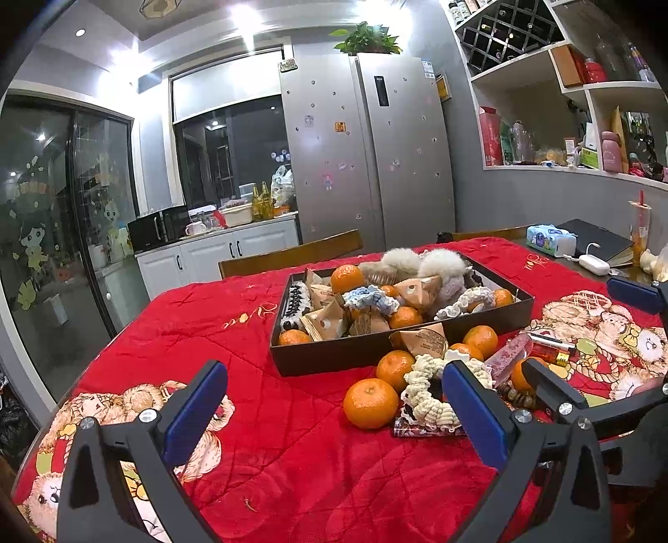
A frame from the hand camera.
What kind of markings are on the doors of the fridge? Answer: The fridge doors are dotted with small, scattered stickers or magnets.
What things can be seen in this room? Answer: There is a table with a cloth, a tray of oranges, wrapped packets and scrunchies, plus a fridge, a leafy plant, white cabinets, wall shelves, a window and glass sliding doors.
Can you tell me whether the dark tray at (334, 355) or the cream knit scrunchie at (430, 391) is closer to the camera? Answer: The cream knit scrunchie
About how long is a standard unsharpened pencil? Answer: About 19 centimetres
Please determine whether the spot at (308, 92) is closer to the camera than the spot at (539, 364). Return a boolean. Answer: False
How far is it from the cream knit scrunchie at (430, 391) over to the dark tray at (334, 355)? Answer in centimetres. Answer: 10.5 centimetres
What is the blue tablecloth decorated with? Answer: The tablecloth is red, not blue, and it is decorated with cartoon animal-like figures.
the depth at the spot at (505, 296)? Answer in centimetres. Answer: 25.6 centimetres
